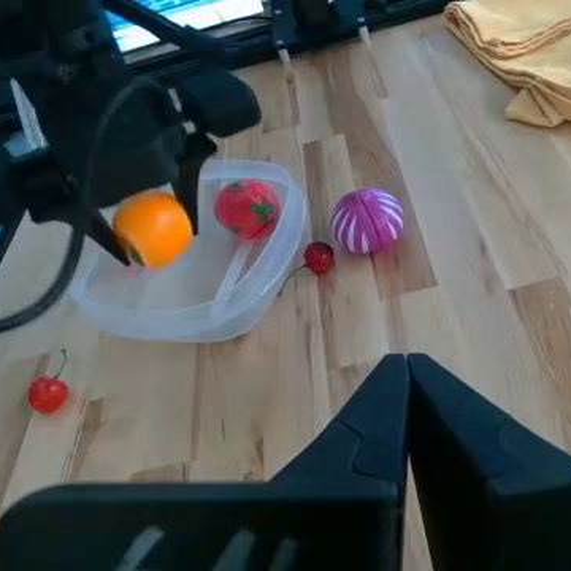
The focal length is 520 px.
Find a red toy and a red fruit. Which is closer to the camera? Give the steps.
Red toy: at (51, 390), depth ≈ 36.3 cm
Red fruit: at (248, 211), depth ≈ 41.6 cm
Compare the depths: 36.3 < 41.6
Answer: red toy
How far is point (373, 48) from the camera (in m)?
0.651
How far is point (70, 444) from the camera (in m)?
0.345
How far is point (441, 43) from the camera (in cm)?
62.5
